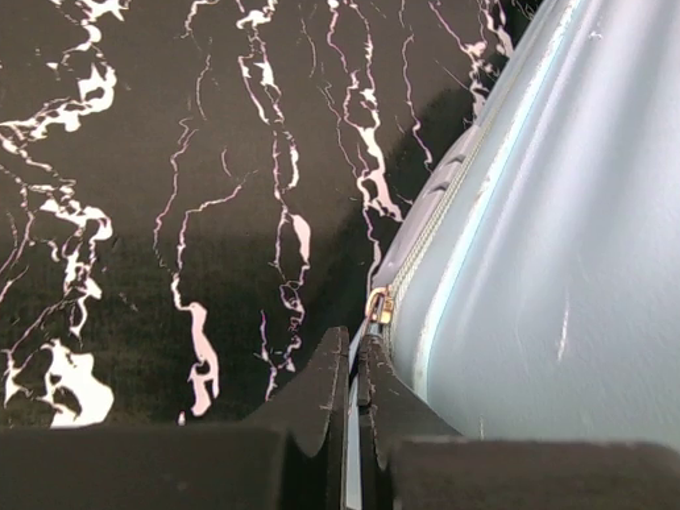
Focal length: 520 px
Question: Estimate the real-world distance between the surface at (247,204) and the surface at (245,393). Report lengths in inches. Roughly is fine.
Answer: 4 inches.

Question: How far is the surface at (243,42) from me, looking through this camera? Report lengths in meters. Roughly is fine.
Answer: 0.31 meters.

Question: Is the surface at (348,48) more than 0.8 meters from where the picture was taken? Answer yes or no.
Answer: No.

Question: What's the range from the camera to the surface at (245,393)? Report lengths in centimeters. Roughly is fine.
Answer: 24 centimeters.

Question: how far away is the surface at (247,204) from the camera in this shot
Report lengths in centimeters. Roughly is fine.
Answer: 28 centimeters.

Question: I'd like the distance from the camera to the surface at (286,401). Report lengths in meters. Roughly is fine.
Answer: 0.09 meters.

